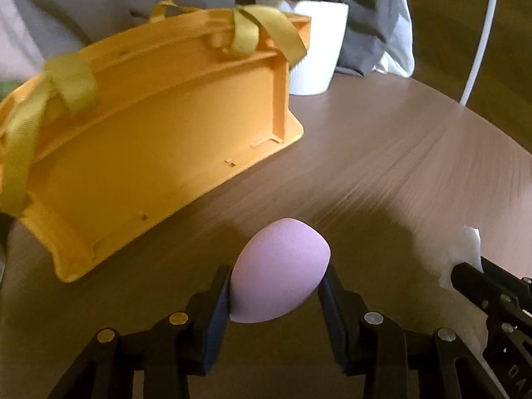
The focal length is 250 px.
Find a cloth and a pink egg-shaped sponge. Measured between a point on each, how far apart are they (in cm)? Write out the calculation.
Cloth: pixel (463, 248), depth ≈ 13.7 cm
Pink egg-shaped sponge: pixel (278, 269), depth ≈ 9.8 cm
Offset across the image ≈ 12.7 cm
Depth offset = 13.7 - 9.8 = 3.9 cm
Straight-line distance = sqrt(offset across the image^2 + depth offset^2) = sqrt(12.7^2 + 3.9^2) = 13.3 cm
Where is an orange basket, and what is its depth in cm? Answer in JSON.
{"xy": [135, 142], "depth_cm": 14.7}
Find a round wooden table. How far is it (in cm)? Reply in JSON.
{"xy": [402, 158], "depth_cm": 27.1}
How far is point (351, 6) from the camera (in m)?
0.359
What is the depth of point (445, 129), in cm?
33.3
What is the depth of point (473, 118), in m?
0.381
